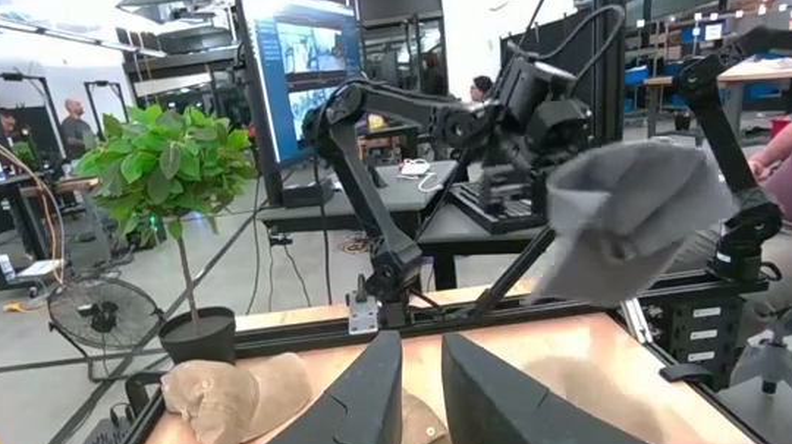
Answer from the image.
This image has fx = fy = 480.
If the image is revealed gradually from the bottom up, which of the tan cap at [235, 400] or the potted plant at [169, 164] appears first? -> The tan cap.
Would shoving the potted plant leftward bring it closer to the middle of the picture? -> No.
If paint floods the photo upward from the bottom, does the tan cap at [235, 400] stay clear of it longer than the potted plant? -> No.
